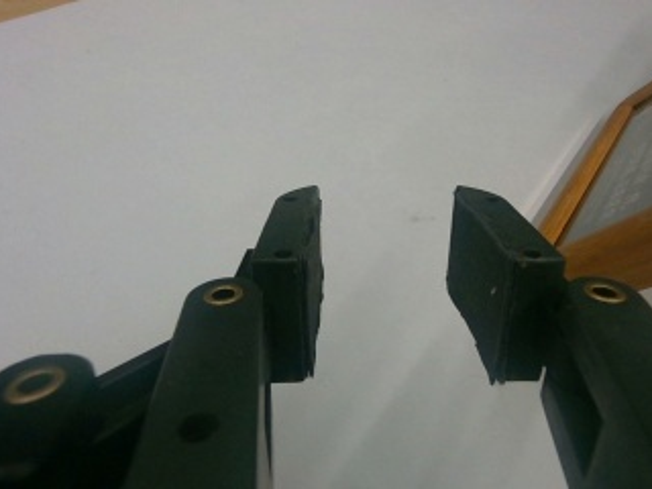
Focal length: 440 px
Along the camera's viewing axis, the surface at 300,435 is 5.6 inches out.
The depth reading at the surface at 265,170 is 8.8 inches.
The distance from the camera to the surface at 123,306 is 6.7 inches.
